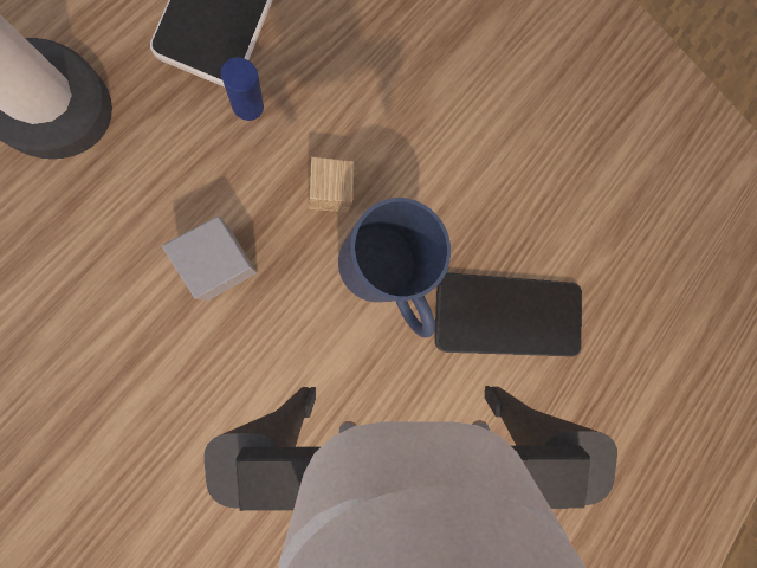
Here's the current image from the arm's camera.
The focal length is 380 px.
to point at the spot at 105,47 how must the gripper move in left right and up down left by 9.4 in / up by 8.3 in
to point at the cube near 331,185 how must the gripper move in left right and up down left by 1.8 in / up by 3.8 in
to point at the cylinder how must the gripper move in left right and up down left by 4.4 in / up by 6.6 in
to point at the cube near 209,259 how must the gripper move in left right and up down left by 5.3 in / up by 1.5 in
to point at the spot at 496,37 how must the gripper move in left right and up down right by 4.6 in / up by 10.1 in
